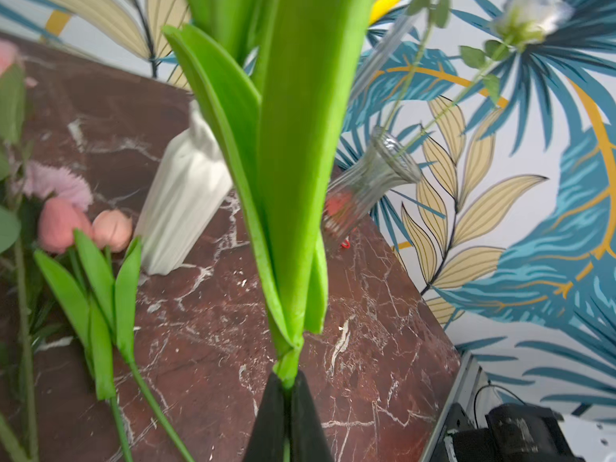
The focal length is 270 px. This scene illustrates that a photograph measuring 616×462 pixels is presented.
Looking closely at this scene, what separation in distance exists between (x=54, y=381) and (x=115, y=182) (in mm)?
210

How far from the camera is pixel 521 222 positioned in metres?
0.632

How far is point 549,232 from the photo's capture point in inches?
23.90

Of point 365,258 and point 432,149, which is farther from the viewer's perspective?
point 432,149

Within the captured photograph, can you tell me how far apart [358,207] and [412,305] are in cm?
34.7

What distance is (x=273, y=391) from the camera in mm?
81

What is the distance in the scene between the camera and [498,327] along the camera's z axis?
2.215 feet

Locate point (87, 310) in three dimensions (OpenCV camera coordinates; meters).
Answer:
(-0.186, 0.062, 0.208)

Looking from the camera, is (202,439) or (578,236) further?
(578,236)

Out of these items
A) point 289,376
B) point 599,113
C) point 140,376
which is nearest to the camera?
point 289,376

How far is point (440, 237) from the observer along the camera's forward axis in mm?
735

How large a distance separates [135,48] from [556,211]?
87.7 centimetres

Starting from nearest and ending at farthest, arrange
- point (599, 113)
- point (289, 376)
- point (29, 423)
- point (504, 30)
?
point (289, 376), point (29, 423), point (504, 30), point (599, 113)

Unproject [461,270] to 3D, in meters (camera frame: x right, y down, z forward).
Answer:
(0.385, 0.095, 0.712)

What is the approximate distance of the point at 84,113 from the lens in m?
0.332

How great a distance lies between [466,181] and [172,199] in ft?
2.283

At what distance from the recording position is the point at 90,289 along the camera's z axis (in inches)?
8.66

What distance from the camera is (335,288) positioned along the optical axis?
0.489 metres

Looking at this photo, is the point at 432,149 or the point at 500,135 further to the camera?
the point at 432,149

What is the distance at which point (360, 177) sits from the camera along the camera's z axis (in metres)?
0.396

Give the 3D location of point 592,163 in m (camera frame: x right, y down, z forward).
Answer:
(0.545, -0.122, 0.561)

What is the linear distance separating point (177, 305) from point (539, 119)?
0.766 meters

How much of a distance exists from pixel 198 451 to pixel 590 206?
2.508 feet
